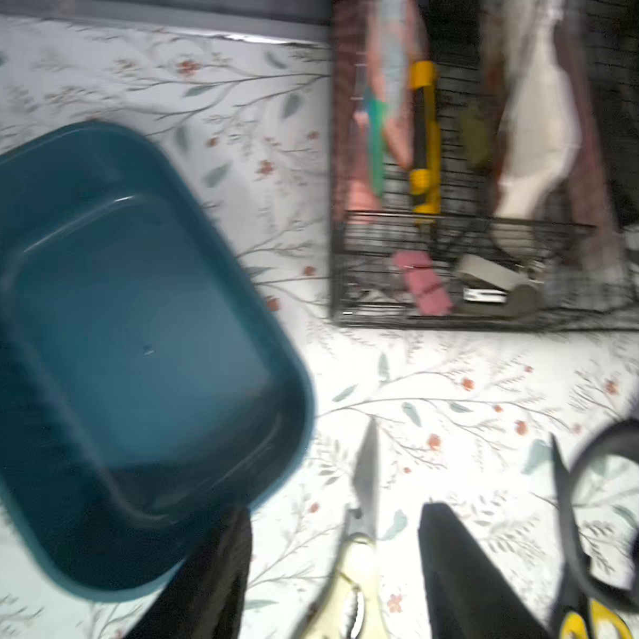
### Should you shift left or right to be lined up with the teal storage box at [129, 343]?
From what I can see, left.

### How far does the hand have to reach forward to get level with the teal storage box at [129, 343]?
17 cm or so.

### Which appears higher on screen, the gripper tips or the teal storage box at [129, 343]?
The teal storage box at [129, 343] is higher in the photo.

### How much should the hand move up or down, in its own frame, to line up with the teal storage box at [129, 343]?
It's 5 cm down.

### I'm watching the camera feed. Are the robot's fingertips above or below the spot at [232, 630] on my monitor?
In the frame, the robot's fingertips are above the spot at [232, 630].

